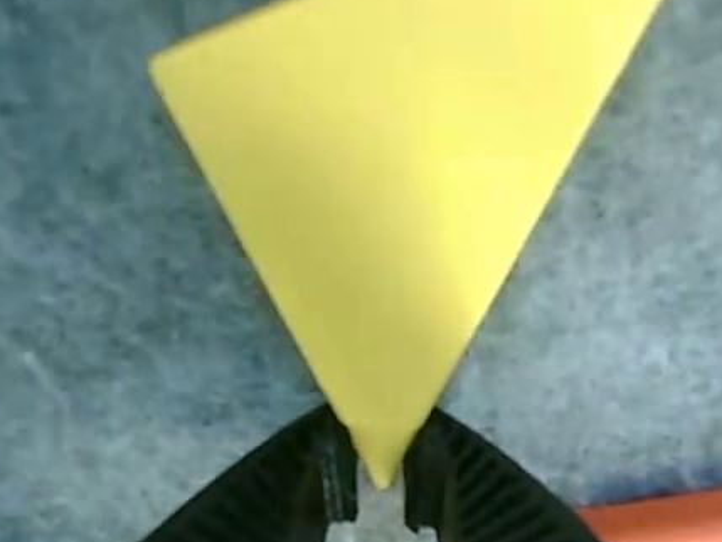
point (712,209) z-depth:
3.9 inches
farther from lens, point (145,312) or point (541,202):
Point (145,312)
range to point (660,312):
4.2 inches
point (667,214) camera depth:
3.9 inches
point (201,74) depth estimate:
3.7 inches
viewer distance to point (458,332):
4.1 inches
